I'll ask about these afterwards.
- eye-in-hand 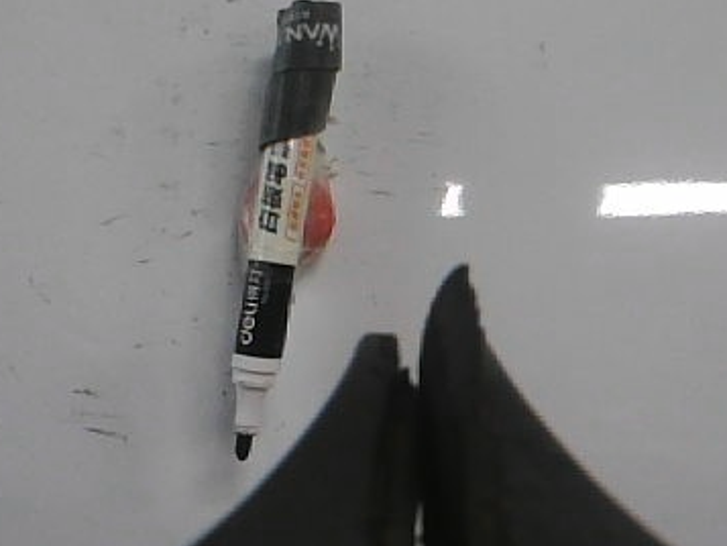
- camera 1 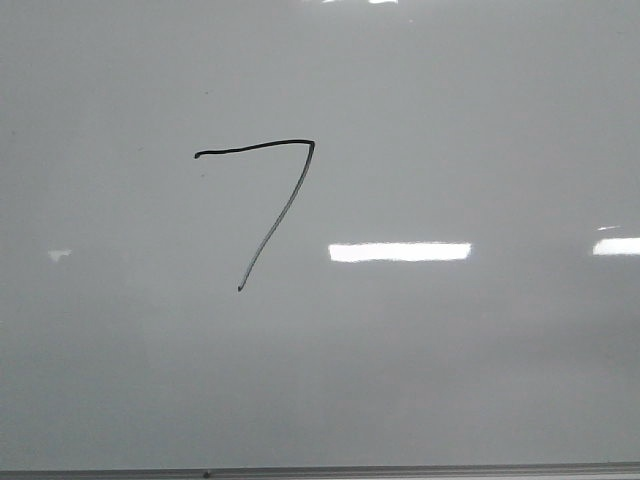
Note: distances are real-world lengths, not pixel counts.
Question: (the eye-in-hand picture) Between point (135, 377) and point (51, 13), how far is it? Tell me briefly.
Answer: 12.1 cm

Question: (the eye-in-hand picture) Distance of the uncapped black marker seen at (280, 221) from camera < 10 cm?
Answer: nope

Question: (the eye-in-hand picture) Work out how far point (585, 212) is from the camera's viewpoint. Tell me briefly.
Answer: Roughly 33.1 cm.

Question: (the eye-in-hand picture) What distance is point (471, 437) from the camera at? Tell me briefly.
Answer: Depth: 9.7 cm.

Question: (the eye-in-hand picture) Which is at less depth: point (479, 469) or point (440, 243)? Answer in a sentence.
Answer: That's point (479, 469).

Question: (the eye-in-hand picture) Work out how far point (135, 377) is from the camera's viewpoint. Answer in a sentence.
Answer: It's 32.9 cm away.

